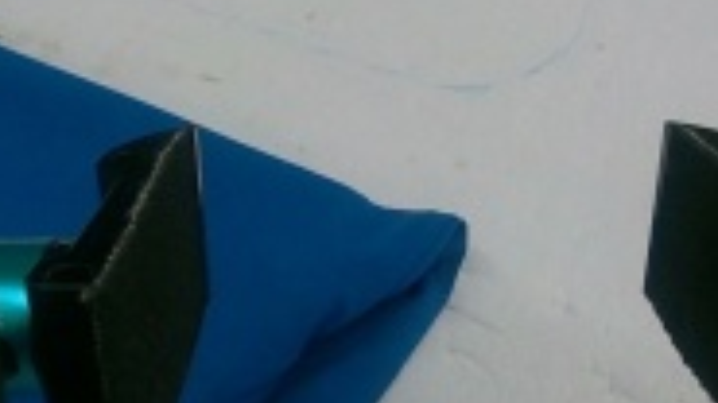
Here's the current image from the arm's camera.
which farther the surface at column 296, row 44 vs the surface at column 646, row 195	the surface at column 296, row 44
which farther the surface at column 541, row 377 vs the surface at column 106, row 230	the surface at column 541, row 377
which farther the surface at column 603, row 129 vs the surface at column 688, row 184	the surface at column 603, row 129
3D distance between the surface at column 296, row 44 and the surface at column 603, row 129	9.2 centimetres
straight-line distance the surface at column 106, row 230 to the surface at column 646, row 195	15.5 centimetres
